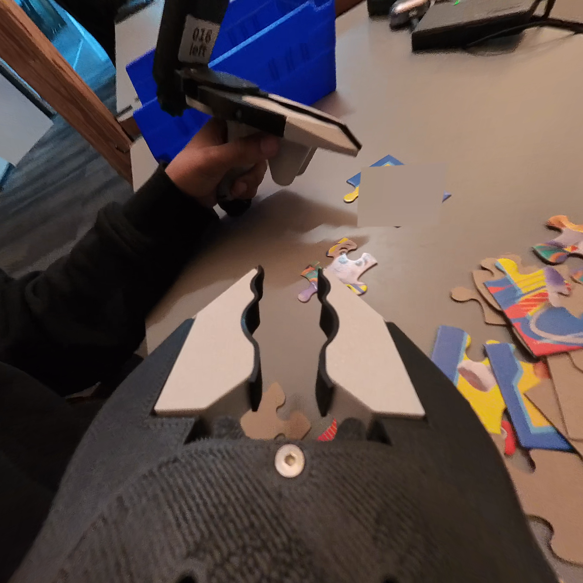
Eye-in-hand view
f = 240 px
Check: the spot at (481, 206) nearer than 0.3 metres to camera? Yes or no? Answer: yes
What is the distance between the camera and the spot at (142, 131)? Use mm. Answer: roughly 303 millimetres
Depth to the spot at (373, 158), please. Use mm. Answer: roughly 281 millimetres
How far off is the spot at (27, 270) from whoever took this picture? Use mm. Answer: roughly 1829 millimetres
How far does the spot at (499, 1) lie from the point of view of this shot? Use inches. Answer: roughly 11.6 inches
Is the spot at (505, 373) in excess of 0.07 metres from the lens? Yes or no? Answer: yes
